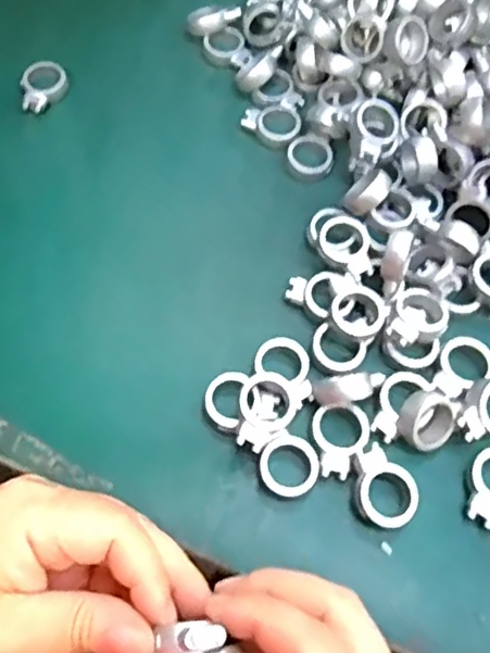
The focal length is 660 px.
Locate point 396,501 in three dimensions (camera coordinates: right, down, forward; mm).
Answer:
(65, 75, 295)

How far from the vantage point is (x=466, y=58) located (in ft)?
1.204

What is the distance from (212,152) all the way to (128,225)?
0.068 metres

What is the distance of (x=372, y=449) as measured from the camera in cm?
30.0

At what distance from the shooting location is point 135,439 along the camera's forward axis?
0.308 meters

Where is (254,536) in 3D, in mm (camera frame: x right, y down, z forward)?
(4, 92, 298)

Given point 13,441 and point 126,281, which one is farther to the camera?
point 126,281

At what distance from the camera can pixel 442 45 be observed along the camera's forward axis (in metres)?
0.368

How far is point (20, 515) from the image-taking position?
235 millimetres

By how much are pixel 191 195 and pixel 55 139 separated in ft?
0.291

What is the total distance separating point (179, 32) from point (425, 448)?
293 mm

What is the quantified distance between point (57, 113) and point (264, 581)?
285mm

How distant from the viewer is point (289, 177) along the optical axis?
0.375 meters

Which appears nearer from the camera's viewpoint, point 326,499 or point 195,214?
point 326,499

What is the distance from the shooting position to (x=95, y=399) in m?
0.313

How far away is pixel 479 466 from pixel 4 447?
21.5 centimetres

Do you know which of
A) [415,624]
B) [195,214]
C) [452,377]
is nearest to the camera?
[415,624]

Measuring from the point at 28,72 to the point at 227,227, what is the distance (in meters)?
0.155

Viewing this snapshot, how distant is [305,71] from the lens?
15.06 inches

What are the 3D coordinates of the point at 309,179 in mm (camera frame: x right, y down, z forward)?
(36, -83, 373)

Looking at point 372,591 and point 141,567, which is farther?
point 372,591

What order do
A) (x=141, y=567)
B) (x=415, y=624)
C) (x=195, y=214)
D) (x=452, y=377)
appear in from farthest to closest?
1. (x=195, y=214)
2. (x=452, y=377)
3. (x=415, y=624)
4. (x=141, y=567)

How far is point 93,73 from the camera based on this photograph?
1.309 ft
